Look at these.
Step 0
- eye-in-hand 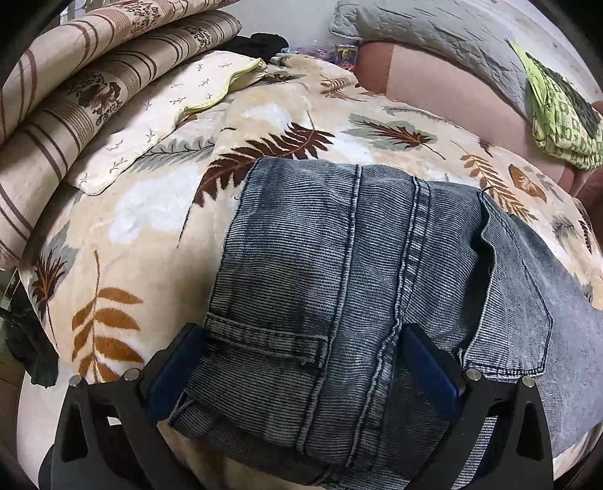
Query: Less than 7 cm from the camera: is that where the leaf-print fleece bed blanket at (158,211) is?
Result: no
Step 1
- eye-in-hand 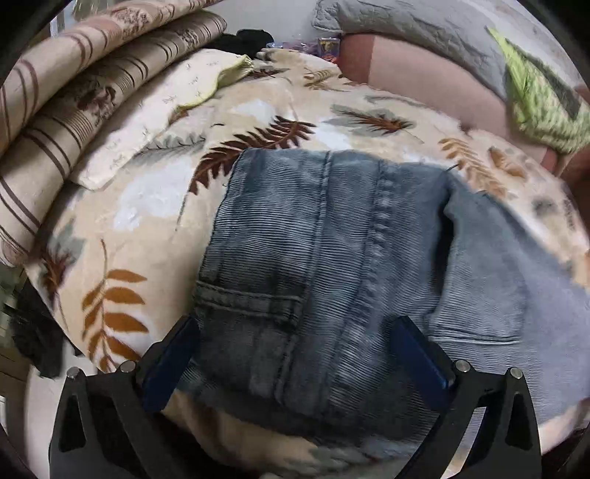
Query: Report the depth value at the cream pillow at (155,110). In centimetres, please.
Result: The distance between the lens and the cream pillow at (155,110) is 25.9 cm.
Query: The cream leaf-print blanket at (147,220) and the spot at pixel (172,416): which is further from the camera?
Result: Ranking the cream leaf-print blanket at (147,220) and the spot at pixel (172,416) by depth, the farther comes out as the cream leaf-print blanket at (147,220).
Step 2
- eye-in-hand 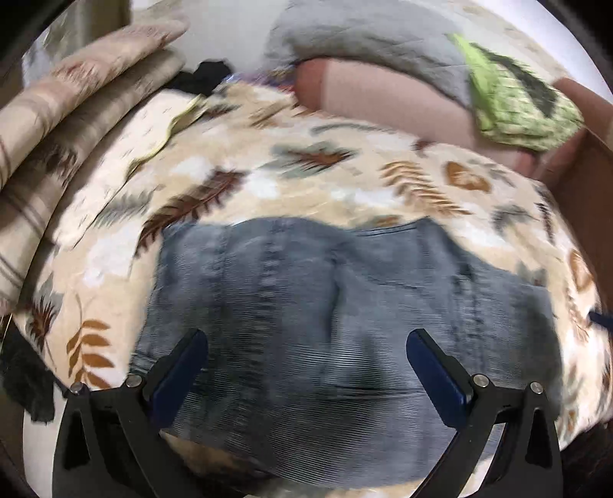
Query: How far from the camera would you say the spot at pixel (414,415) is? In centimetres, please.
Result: From where the picture was taken, the spot at pixel (414,415) is about 12.5 cm away.
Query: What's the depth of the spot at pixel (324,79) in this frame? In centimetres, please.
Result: Judging by eye, the spot at pixel (324,79) is 48.9 cm from the camera.
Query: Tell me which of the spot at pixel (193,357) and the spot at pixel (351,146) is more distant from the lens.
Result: Out of the spot at pixel (193,357) and the spot at pixel (351,146), the one further from the camera is the spot at pixel (351,146).
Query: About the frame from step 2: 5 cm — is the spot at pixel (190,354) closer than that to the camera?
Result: no
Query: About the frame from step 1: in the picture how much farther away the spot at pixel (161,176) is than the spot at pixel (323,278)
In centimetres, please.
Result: The spot at pixel (161,176) is farther from the camera than the spot at pixel (323,278) by 8.2 cm.
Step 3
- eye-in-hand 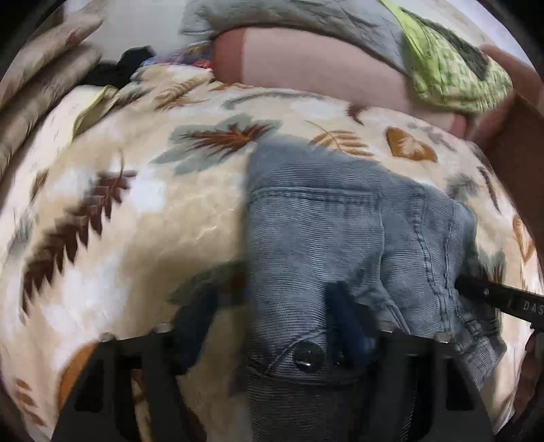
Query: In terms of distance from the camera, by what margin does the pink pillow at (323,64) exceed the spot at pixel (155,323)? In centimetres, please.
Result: The pink pillow at (323,64) is farther from the camera than the spot at pixel (155,323) by 25.9 cm.
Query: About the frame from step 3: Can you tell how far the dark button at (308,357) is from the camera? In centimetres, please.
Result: The dark button at (308,357) lies at roughly 8.0 cm from the camera.
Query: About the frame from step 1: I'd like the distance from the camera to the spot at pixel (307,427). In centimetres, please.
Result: The camera's distance to the spot at pixel (307,427) comes out to 9.0 cm.
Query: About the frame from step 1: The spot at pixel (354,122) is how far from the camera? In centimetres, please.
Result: The spot at pixel (354,122) appears at a camera distance of 28.0 cm.
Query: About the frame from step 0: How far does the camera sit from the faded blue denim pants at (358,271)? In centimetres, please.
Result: The faded blue denim pants at (358,271) sit 10.7 cm from the camera.
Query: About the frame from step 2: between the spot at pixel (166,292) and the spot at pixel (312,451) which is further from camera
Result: Of the spot at pixel (166,292) and the spot at pixel (312,451), the one sitting further away is the spot at pixel (166,292).
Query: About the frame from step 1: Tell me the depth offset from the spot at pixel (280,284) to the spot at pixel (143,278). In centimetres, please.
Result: Along the viewing axis, the spot at pixel (143,278) lies beyond the spot at pixel (280,284) by 2.3 cm.
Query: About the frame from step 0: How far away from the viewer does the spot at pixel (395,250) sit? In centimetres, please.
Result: The range from the camera to the spot at pixel (395,250) is 11.1 cm.
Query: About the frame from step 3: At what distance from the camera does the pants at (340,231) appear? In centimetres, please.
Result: The pants at (340,231) sit 13.3 cm from the camera.
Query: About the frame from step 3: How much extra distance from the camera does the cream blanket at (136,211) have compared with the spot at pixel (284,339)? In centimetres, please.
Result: The cream blanket at (136,211) sits deeper in the scene than the spot at pixel (284,339), by 7.1 cm.
